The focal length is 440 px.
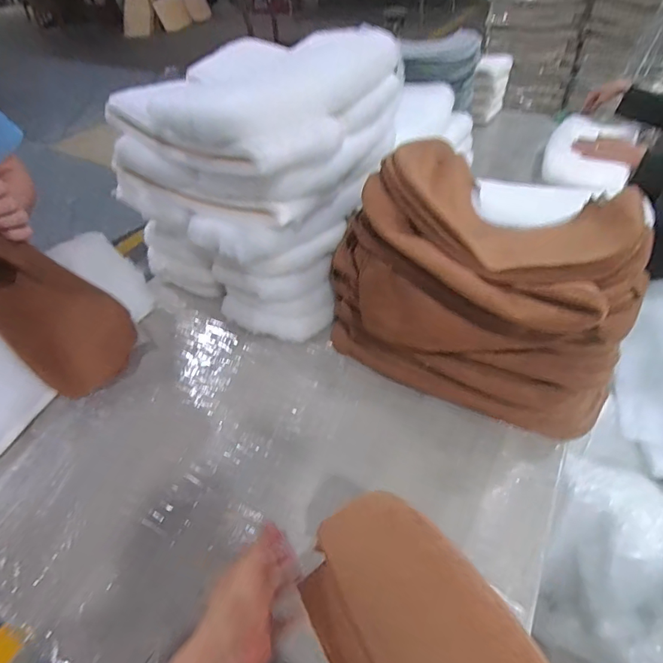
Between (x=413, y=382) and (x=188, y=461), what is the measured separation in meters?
0.417

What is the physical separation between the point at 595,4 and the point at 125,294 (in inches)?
93.50

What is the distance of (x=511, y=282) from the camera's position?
0.636 metres

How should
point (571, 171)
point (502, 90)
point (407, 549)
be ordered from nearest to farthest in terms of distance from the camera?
point (407, 549) < point (571, 171) < point (502, 90)

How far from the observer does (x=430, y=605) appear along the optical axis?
37.5 cm

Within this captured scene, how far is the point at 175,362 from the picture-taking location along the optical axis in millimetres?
947

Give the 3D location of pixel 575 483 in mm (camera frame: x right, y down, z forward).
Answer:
(534, 332, 970)

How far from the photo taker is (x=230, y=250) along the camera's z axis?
80.0cm

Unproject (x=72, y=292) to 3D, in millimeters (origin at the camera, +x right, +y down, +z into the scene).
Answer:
(-455, -68, 781)

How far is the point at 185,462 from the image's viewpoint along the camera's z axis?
75.0 cm

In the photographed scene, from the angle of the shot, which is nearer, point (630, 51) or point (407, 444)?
point (407, 444)

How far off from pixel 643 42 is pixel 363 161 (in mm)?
1935

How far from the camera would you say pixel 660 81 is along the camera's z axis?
2.019 meters

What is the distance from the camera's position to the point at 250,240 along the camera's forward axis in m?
0.776

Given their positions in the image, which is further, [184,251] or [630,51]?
[630,51]

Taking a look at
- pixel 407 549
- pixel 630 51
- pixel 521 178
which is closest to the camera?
pixel 407 549

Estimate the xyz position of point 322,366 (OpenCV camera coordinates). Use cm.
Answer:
(-1.7, 7.0, 88.8)

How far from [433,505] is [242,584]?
338 millimetres

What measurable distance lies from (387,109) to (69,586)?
3.189 feet

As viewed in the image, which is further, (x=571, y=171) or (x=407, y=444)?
(x=571, y=171)

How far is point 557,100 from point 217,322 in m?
2.260

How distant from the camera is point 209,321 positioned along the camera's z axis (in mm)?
1016

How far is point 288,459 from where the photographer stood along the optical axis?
30.12 inches
